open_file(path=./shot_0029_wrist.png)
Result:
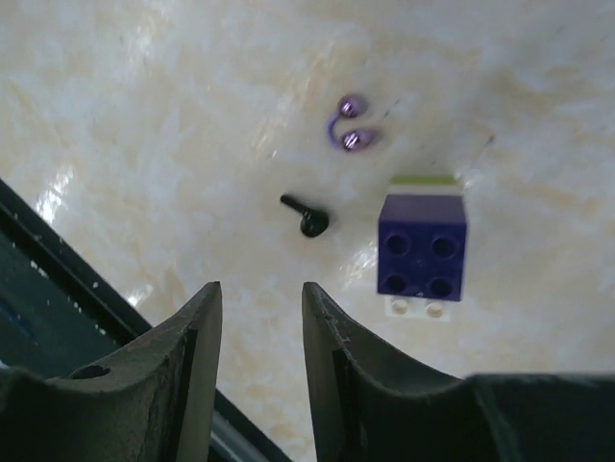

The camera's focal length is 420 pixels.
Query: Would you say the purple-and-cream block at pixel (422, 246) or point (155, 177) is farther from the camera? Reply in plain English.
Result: Point (155, 177) is deeper.
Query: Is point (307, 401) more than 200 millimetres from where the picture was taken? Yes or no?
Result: yes
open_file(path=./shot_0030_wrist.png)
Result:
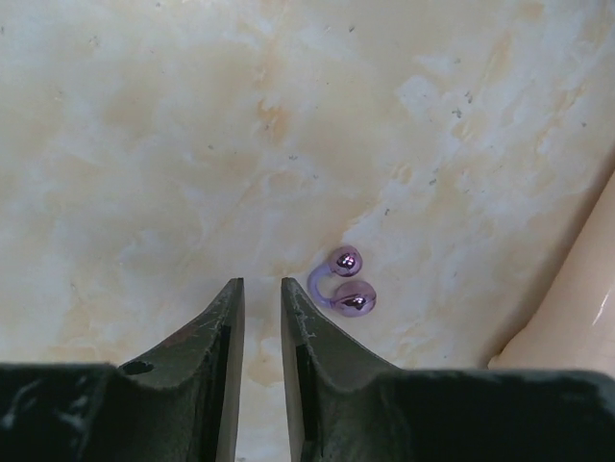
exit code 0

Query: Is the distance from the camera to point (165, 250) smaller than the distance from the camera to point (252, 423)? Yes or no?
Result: yes
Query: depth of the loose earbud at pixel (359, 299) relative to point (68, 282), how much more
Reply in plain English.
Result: Close to 36 millimetres.
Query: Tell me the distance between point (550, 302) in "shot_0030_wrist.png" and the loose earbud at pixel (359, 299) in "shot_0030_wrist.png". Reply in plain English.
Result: My estimate is 91 millimetres.
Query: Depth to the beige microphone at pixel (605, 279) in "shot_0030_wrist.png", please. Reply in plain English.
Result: Close to 185 millimetres.
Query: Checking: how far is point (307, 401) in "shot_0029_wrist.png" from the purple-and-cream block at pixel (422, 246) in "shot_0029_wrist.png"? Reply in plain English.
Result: My estimate is 183 millimetres.
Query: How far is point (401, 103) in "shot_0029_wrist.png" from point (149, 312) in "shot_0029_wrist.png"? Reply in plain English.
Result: Around 223 millimetres, point to point.
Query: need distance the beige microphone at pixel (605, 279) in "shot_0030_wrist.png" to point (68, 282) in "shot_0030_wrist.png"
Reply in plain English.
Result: Just about 219 millimetres.
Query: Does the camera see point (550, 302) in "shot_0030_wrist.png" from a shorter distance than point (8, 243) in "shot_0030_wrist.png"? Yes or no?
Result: no
